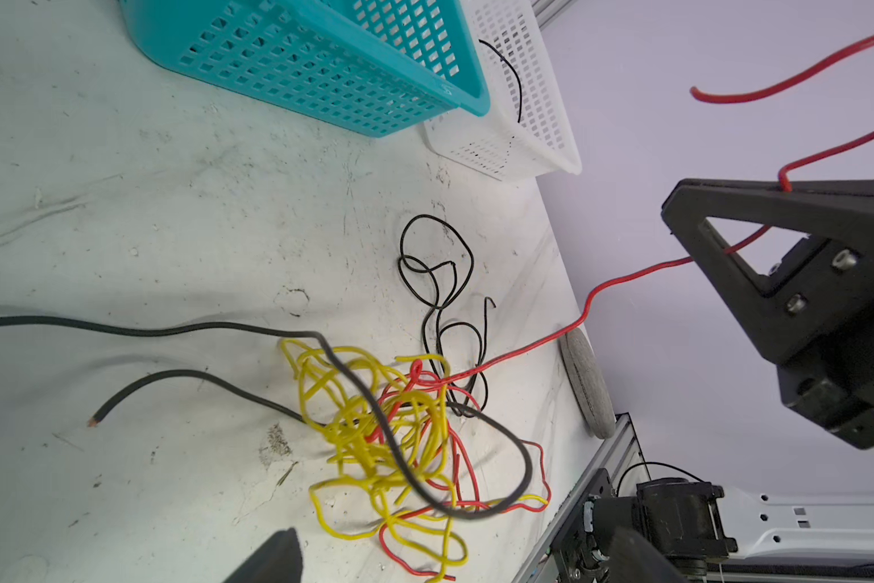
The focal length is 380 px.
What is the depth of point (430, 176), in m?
0.430
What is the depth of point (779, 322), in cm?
16.2
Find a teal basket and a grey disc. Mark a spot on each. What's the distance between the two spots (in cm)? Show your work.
Teal basket: pixel (351, 77), depth: about 25.7 cm
Grey disc: pixel (585, 377), depth: about 55.9 cm
Offset in the image plane: about 33.7 cm
Depth offset = 55.9 - 25.7 = 30.2 cm
Total distance = sqrt(offset in the image plane^2 + depth offset^2) = sqrt(33.7^2 + 30.2^2) = 45.3 cm
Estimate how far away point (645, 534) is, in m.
0.419
